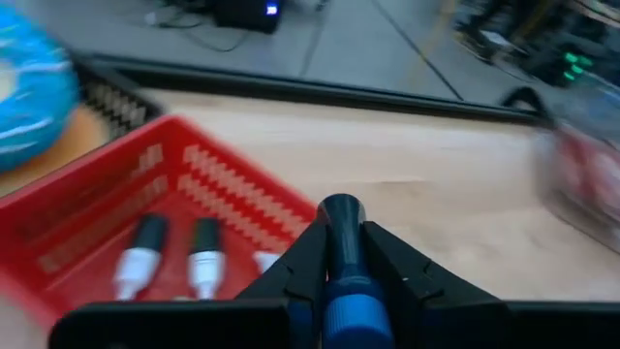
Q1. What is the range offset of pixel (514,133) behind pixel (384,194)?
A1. Approximately 20.0 centimetres

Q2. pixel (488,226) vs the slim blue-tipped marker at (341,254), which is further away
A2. Pixel (488,226)

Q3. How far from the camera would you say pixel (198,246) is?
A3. Approximately 18.6 centimetres

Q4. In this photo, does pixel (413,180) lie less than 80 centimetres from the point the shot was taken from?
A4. Yes

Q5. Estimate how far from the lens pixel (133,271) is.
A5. Approximately 16.3 centimetres

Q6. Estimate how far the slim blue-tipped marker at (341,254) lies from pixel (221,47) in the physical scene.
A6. Approximately 221.7 centimetres

